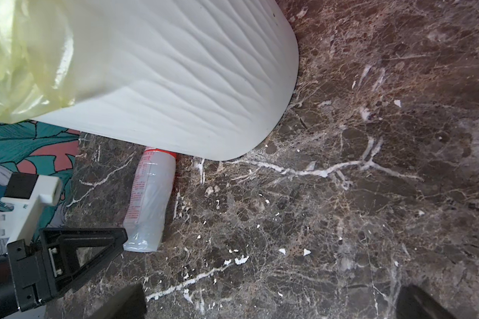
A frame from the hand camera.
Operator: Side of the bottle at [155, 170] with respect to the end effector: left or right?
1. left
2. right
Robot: 1
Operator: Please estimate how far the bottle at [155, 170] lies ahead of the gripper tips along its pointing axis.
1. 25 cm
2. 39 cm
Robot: 1
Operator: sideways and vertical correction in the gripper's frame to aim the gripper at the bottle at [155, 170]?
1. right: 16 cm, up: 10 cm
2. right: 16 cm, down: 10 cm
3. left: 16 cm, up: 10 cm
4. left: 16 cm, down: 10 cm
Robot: 4
